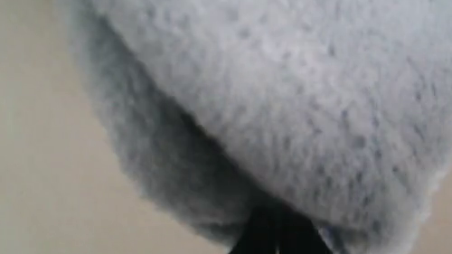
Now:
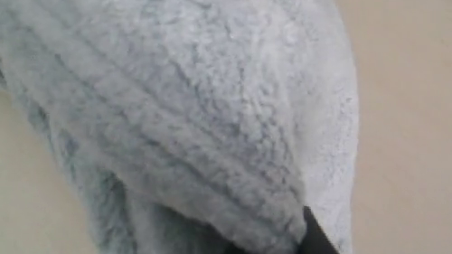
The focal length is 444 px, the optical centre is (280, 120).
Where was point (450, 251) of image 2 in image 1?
out of view
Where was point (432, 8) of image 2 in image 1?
out of view
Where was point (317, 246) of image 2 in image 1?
on the gripper
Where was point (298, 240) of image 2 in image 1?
on the gripper
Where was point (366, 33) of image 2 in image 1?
out of view
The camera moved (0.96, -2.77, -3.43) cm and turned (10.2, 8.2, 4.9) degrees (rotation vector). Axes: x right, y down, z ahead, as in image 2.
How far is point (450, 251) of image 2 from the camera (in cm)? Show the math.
In image 1: out of view, so can't triangulate
Depth by eye ~ 17.2 cm
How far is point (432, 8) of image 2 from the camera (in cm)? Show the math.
In image 1: out of view, so can't triangulate
Depth by eye ~ 21.0 cm
